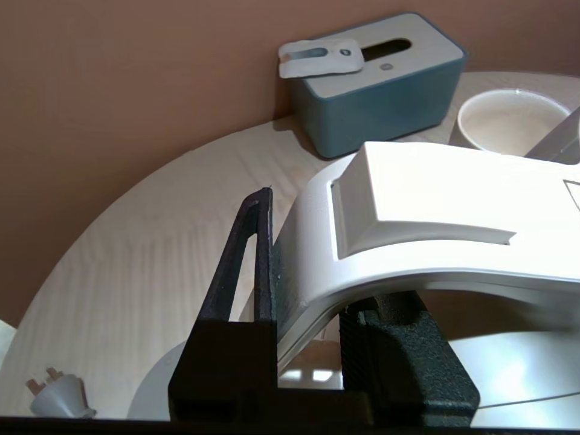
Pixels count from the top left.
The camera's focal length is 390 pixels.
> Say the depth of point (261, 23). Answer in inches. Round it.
17 inches
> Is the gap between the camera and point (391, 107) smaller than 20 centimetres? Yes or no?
no
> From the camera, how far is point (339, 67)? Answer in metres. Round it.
0.43 metres
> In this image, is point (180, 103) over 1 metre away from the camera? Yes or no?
no
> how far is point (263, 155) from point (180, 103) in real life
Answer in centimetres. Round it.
12 centimetres
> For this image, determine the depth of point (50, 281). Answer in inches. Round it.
15 inches
